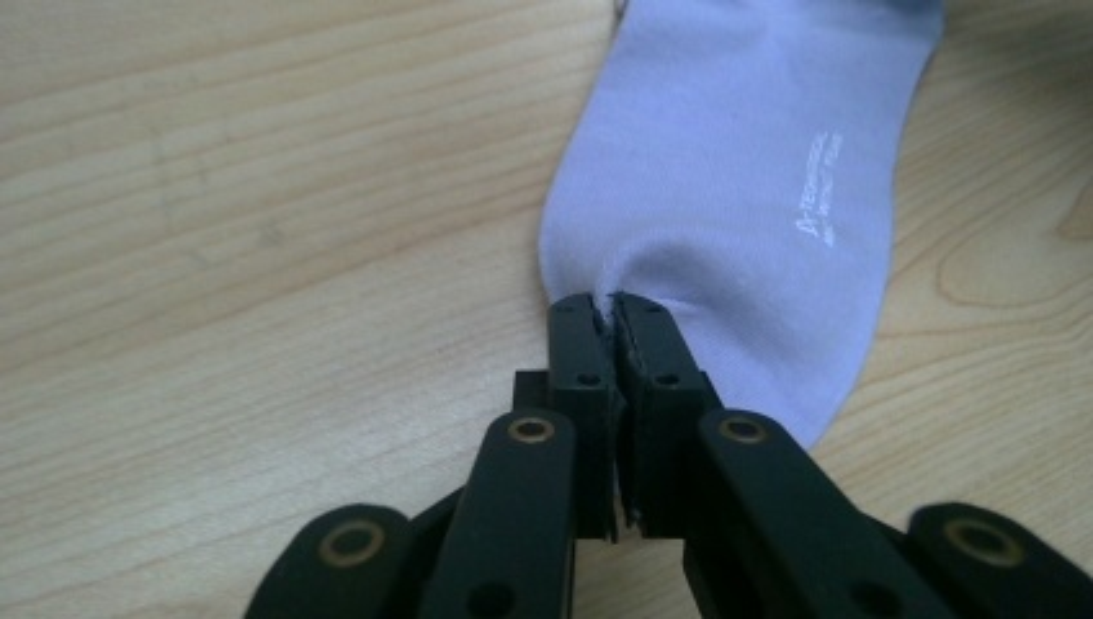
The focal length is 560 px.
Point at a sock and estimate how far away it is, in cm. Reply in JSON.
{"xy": [717, 212], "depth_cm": 11.7}
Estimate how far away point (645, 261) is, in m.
0.106
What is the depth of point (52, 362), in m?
0.111
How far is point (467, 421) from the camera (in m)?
0.113
